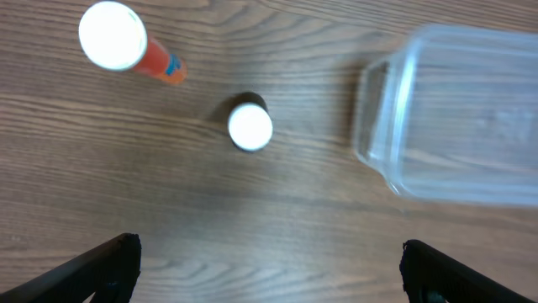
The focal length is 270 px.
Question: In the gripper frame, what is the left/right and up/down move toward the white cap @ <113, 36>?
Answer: 8.2 cm to the left, 6.4 cm up

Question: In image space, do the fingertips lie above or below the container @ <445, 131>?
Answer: Below

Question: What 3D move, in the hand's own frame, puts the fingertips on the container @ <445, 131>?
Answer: 20.6 cm to the right, 4.6 cm down, 22.5 cm forward

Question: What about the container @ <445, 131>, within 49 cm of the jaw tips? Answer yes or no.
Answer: Yes

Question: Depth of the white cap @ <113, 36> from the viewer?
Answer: 14.2 cm

